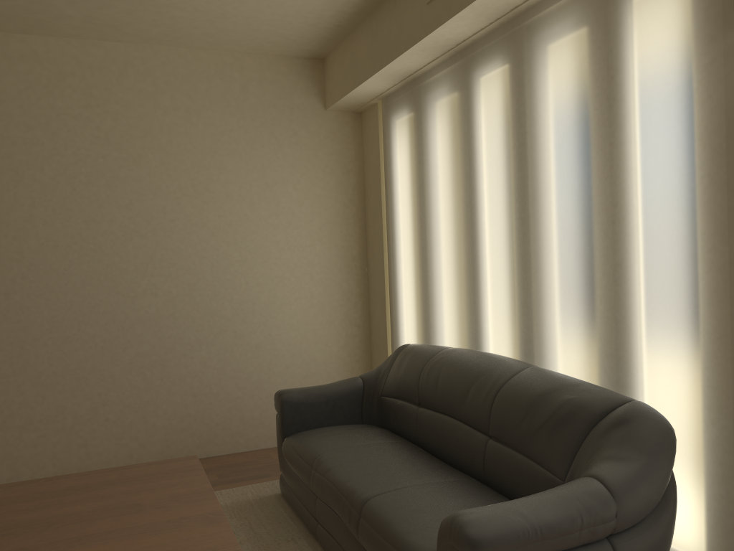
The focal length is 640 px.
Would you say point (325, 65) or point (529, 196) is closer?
point (529, 196)

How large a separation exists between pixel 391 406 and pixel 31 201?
276 centimetres

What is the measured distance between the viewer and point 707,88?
2173 mm

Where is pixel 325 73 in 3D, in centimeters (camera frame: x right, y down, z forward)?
(-33, -158, 499)

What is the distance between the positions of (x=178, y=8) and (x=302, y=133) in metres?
1.35

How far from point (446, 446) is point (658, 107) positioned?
176cm

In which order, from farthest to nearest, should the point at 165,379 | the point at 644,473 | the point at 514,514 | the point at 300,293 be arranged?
1. the point at 300,293
2. the point at 165,379
3. the point at 644,473
4. the point at 514,514

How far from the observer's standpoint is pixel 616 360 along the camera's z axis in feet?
8.63

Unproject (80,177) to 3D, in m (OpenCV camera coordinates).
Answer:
(-1.97, -0.67, 4.36)

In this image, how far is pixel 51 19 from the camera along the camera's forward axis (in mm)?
3997

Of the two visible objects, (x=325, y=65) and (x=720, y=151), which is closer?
(x=720, y=151)

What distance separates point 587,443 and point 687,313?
59cm

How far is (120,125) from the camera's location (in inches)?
176

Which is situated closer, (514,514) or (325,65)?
(514,514)

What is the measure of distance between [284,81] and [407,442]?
9.69 ft

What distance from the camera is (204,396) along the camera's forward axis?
469cm

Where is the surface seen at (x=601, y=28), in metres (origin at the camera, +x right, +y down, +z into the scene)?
(0.97, -1.02, 2.62)

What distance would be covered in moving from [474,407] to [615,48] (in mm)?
1625

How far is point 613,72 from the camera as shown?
2570 mm

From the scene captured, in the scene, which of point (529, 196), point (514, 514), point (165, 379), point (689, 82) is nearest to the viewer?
point (514, 514)

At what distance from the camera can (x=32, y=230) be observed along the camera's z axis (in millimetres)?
4258

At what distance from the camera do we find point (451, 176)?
150 inches

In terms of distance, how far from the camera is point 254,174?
481 cm
